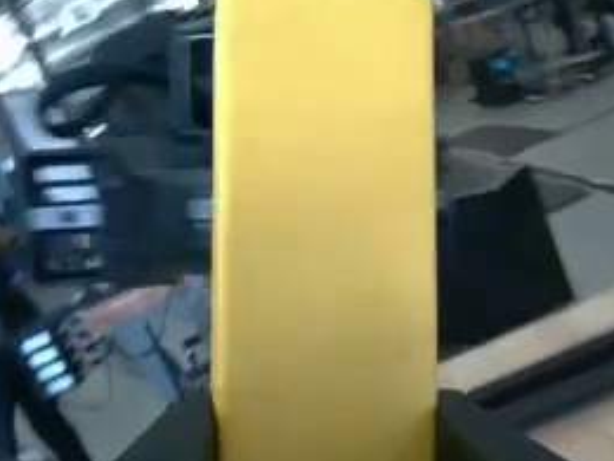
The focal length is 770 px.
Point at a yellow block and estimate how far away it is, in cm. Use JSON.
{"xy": [324, 313], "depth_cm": 9.4}
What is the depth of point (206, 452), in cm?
8.4
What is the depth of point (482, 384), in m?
0.730
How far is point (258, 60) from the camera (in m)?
0.096
